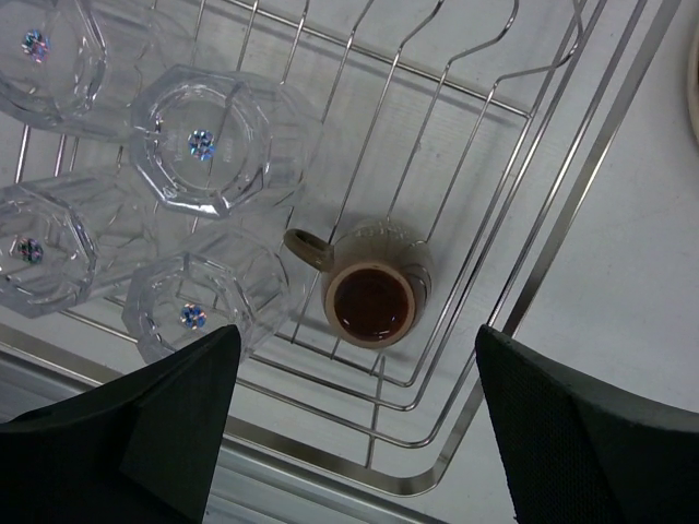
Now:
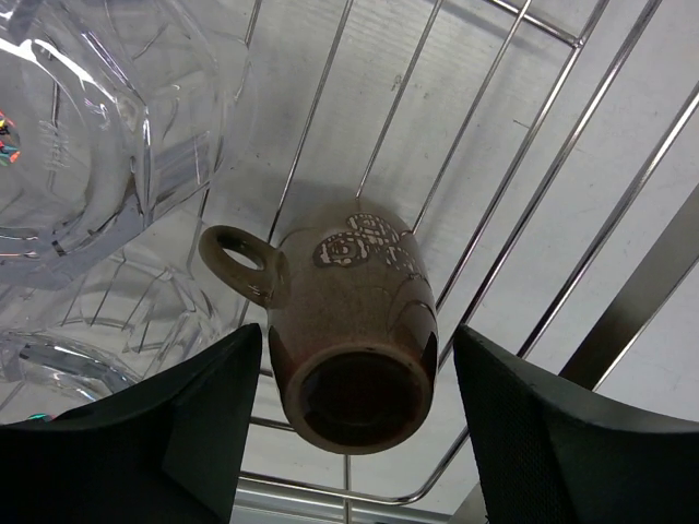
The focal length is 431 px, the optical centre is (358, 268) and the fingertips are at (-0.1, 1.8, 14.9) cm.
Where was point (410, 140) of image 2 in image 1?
[426, 182]
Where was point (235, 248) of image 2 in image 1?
[306, 240]
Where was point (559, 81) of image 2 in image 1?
[520, 140]
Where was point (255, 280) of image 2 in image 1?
[317, 256]
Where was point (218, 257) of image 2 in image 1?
[296, 242]
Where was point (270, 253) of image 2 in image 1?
[327, 246]
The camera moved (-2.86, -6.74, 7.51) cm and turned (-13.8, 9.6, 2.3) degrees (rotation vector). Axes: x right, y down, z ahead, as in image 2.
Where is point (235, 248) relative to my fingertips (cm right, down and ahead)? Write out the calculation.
Match in image 1: (306, 240)
Lens distortion: small
Without the rotation = (306, 240) rotated by (13.8, -9.6, -2.3) degrees = (222, 133)
Shift in y = 133 − 248 = -115 px
Pixels from centre = 133 − 268 = -135 px
Depth = (focal length × move down − pixels from centre × move ahead) / shift = (431 × (-6.74) − (-135) × 7.51) / (-115) = (-2904.94 − (-1013.85)) / (-115) = -1891.09 / (-115) = 16.4 cm
Right of the camera = (x − centre x) × depth / focal length = (235 − 358) × 16.4 / 431 = -4.7 cm
Down from the camera = (y − centre y) × depth / focal length = (248 − 268) × 16.4 / 431 = -0.8 cm
From the fingertips = (right, down, depth) − fingertips = (-4.7, -0.8, 16.4) − (-0.1, 1.8, 14.9) = (-4.6, -2.6, 1.5) cm
Between the fingers? no
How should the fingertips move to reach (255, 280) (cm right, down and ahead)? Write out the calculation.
Match in image 1: (317, 256)
Lens distortion: small
Without the rotation = (317, 256) rotated by (13.8, -9.6, -2.3) degrees = (236, 150)
Shift in y = 150 − 280 = -130 px
Pixels from centre = 150 − 268 = -118 px
Depth = (focal length × move down − pixels from centre × move ahead) / shift = (431 × (-6.74) − (-118) × 7.51) / (-130) = (-2904.94 − (-886.18)) / (-130) = -2018.76 / (-130) = 15.5 cm
Right of the camera = (x − centre x) × depth / focal length = (255 − 358) × 15.5 / 431 = -3.7 cm
Down from the camera = (y − centre y) × depth / focal length = (280 − 268) × 15.5 / 431 = 0.4 cm
From the fingertips = (right, down, depth) − fingertips = (-3.7, 0.4, 15.5) − (-0.1, 1.8, 14.9) = (-3.6, -1.4, 0.6) cm
Between the fingers? maybe
